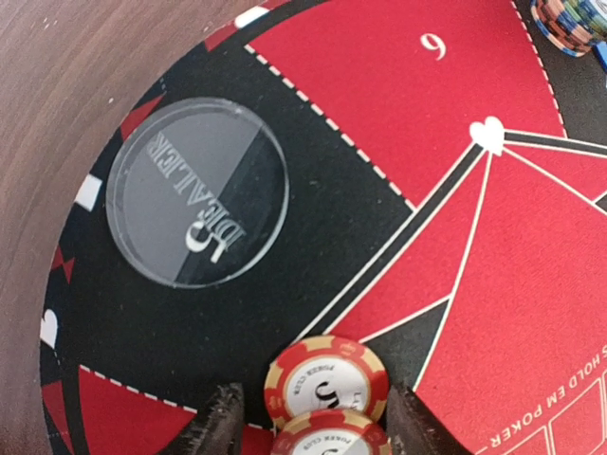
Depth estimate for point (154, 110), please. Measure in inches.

4.1 in from the camera.

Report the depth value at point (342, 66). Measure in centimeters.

I'd say 10.6 cm.

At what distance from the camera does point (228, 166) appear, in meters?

I'd say 0.095 m.

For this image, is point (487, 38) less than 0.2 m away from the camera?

Yes

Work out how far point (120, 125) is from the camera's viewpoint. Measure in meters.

Its depth is about 0.103 m.

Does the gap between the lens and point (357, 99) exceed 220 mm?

No

